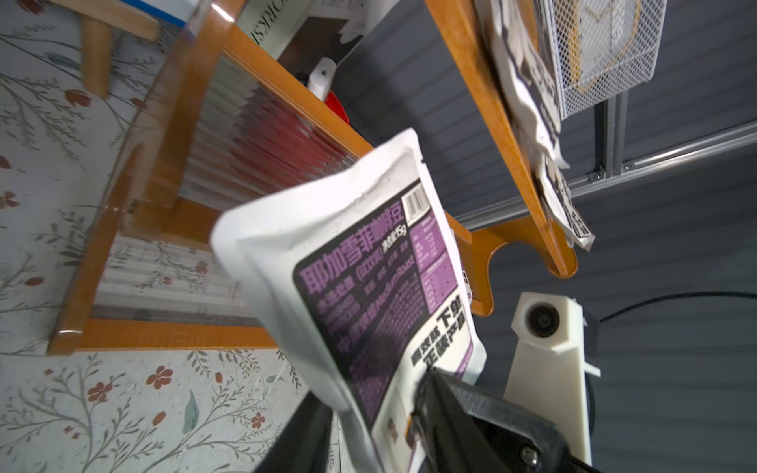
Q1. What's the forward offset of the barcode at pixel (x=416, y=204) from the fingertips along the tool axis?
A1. 41 mm

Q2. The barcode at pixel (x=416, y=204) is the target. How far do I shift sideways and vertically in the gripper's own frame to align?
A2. 16 mm to the right, then 50 mm up

